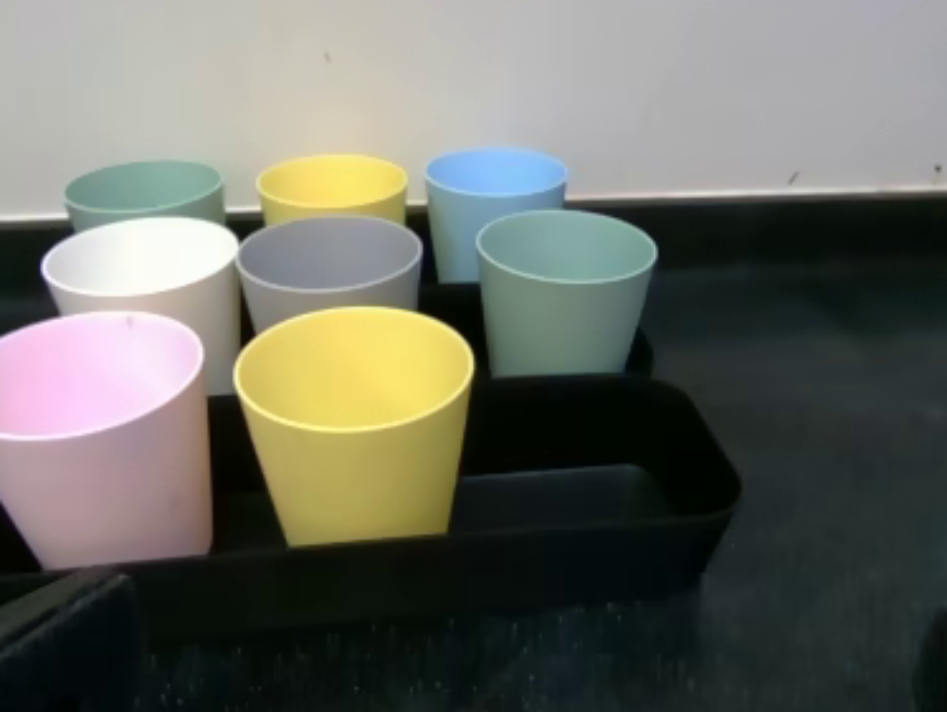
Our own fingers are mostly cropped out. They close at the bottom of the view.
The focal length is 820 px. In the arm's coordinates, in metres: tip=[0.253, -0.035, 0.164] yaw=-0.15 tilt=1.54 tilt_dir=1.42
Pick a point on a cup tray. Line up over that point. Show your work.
Cup tray: pixel (669, 495)
Spot straight below the gripper: below the image
Gap right in the image ≈ 0.065 m
Gap up in the image ≈ 0.210 m
Image right, in the arm's axes = (cos(yaw), sin(yaw)) = (cos(-0.15), sin(-0.15)) = (0.989, -0.149)
Image up, in the arm's axes = (-sin(yaw), cos(yaw)) = (0.149, 0.989)
Move = gap right · image right + gap up · image up = 0.065 · (0.989, -0.149) + 0.210 · (0.149, 0.989) = (0.096, 0.198) m
New position = tip + move = (0.253, -0.035) + (0.096, 0.198) = (0.349, 0.163) m
Distance to move = √(0.096² + 0.198²) = 0.220 m
Lined up to begin with (within 0.02 m)? 0.220 ≥ 0.02, so no
